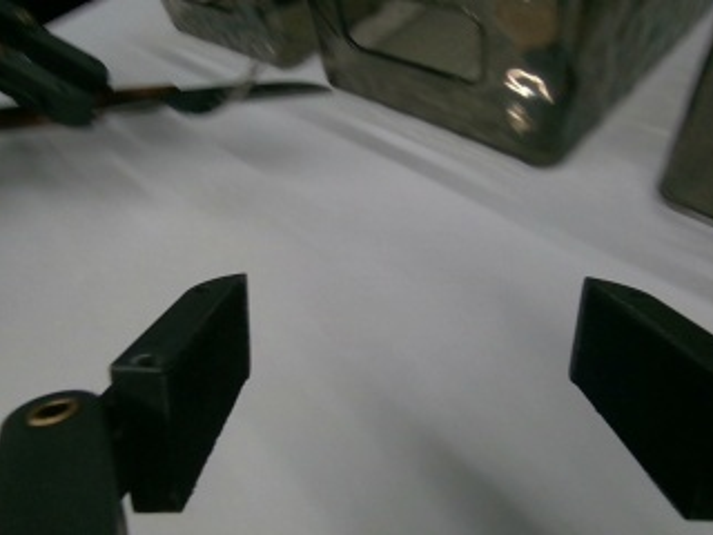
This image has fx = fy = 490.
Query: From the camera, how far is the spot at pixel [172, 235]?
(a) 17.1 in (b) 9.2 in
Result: (b) 9.2 in
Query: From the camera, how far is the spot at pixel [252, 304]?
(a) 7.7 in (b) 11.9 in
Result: (a) 7.7 in
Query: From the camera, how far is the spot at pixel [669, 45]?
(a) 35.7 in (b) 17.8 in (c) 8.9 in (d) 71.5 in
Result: (c) 8.9 in
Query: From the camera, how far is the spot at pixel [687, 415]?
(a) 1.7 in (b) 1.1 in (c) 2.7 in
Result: (c) 2.7 in
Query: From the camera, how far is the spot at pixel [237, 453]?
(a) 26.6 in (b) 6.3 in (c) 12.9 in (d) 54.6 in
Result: (b) 6.3 in
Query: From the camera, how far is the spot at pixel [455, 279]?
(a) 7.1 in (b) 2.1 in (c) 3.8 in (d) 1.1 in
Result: (a) 7.1 in
